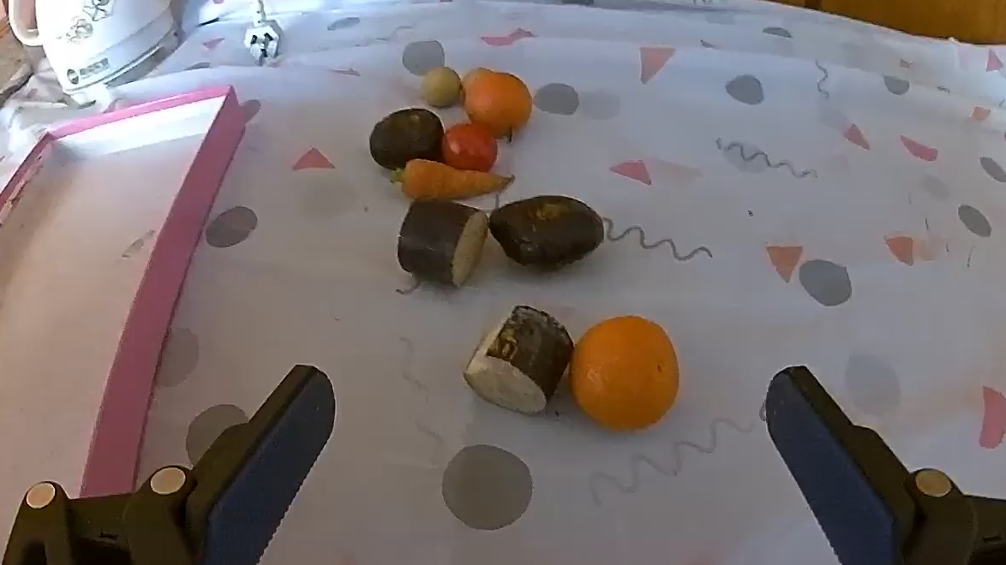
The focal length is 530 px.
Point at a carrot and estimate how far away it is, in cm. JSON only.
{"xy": [424, 176], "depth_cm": 25.9}
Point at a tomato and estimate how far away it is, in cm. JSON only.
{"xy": [467, 145], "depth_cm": 27.8}
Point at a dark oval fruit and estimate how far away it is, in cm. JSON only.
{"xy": [553, 230], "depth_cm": 22.5}
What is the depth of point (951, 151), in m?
0.339
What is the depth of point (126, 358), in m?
0.149
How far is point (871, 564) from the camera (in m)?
0.055
